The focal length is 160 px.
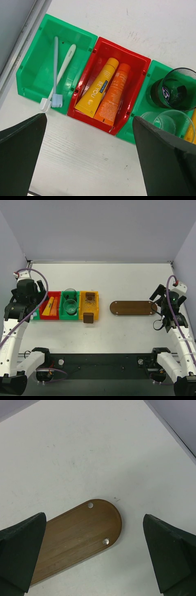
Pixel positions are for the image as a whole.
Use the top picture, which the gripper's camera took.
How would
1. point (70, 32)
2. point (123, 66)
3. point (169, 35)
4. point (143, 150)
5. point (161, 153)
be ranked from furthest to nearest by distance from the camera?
1. point (169, 35)
2. point (123, 66)
3. point (70, 32)
4. point (143, 150)
5. point (161, 153)

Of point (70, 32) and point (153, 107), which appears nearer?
point (70, 32)

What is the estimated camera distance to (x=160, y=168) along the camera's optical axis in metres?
0.09

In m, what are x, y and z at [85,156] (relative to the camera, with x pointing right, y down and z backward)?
(-0.030, 0.142, -0.388)

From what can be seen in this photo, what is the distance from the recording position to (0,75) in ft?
1.35

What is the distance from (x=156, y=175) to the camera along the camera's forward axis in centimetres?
9.2

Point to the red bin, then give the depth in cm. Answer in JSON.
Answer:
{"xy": [123, 50], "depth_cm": 34.2}

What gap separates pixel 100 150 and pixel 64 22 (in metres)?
0.30

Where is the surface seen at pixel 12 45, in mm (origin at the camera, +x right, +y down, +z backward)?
(-230, -140, -422)

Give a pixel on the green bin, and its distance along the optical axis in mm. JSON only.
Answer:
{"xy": [30, 78], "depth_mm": 369}

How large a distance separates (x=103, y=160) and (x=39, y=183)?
16.5cm

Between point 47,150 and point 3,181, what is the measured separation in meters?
0.32

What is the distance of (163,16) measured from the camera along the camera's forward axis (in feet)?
1.42

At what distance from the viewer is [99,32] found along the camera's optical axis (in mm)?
418

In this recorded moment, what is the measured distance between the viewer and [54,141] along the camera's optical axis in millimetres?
387

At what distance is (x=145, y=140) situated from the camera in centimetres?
11.2

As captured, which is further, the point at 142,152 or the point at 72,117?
the point at 72,117

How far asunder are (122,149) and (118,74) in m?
0.18

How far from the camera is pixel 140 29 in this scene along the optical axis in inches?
16.77
